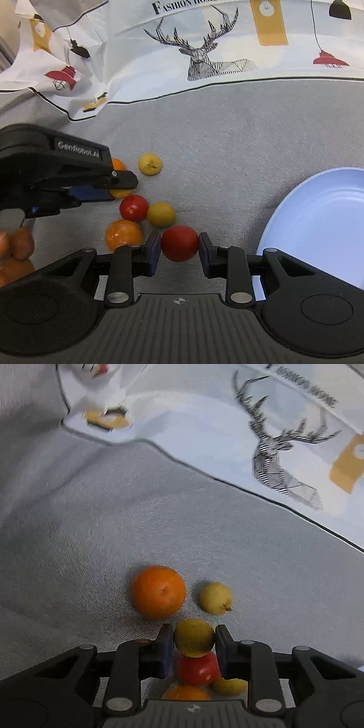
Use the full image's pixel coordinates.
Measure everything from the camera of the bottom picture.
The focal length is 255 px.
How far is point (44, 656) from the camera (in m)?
0.15
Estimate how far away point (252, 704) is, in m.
0.06
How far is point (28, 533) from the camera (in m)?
0.18
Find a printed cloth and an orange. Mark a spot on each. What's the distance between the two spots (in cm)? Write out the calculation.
Printed cloth: pixel (288, 426), depth ≈ 34.0 cm
Orange: pixel (160, 593), depth ≈ 17.6 cm
Offset in the image plane ≈ 29.8 cm
Depth offset = 34.0 − 17.6 = 16.4 cm
Straight-line distance = √(offset in the image plane² + depth offset²) = √(29.8² + 16.4²) = 34.0 cm
